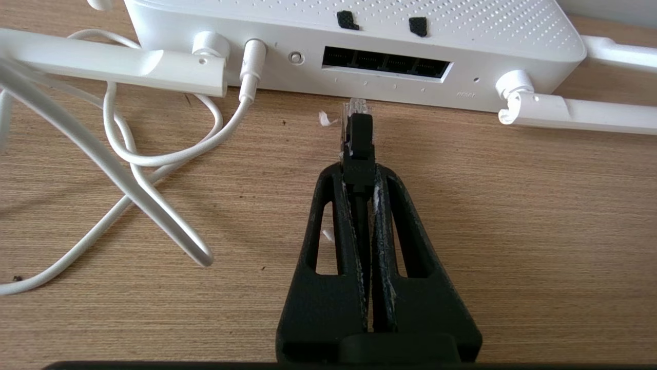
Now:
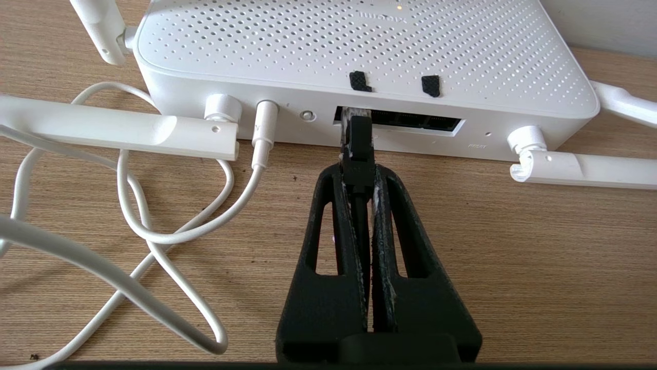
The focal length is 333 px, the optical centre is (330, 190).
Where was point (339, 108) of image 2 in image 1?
[326, 48]
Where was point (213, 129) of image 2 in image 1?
[200, 61]
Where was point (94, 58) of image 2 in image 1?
[81, 10]
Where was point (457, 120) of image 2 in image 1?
[445, 64]
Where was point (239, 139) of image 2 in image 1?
[228, 83]
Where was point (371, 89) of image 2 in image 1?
[359, 27]
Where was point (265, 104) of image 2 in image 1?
[252, 42]
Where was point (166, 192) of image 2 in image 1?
[153, 133]
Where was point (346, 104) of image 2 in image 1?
[334, 44]
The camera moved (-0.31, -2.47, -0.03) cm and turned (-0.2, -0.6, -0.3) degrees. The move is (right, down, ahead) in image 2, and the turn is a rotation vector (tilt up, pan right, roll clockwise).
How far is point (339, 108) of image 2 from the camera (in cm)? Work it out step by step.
Match in image 1: (326, 48)
Lens distortion: small
Corrected for the turn = (326, 48) rotated by (0.2, 0.6, 0.3) degrees = (330, 47)
Shift in y = 47 − 108 = -61 px
Pixels from centre = 47 − 190 = -143 px
Depth = (focal length × move down − pixels from centre × move ahead) ÷ shift = (333 × (-2.47) − (-143) × (-0.03)) ÷ (-61) = (-822.51 − 4.29) ÷ (-61) = -826.8 ÷ (-61) = 13.6 cm
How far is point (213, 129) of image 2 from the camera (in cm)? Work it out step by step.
Match in image 1: (200, 61)
Lens distortion: small
Corrected for the turn = (200, 61) rotated by (0.2, 0.6, 0.3) degrees = (205, 60)
Shift in y = 60 − 129 = -69 px
Pixels from centre = 60 − 190 = -130 px
Depth = (focal length × move down − pixels from centre × move ahead) ÷ shift = (333 × (-2.47) − (-130) × (-0.03)) ÷ (-69) = (-822.51 − 3.9) ÷ (-69) = -826.41 ÷ (-69) = 12.0 cm
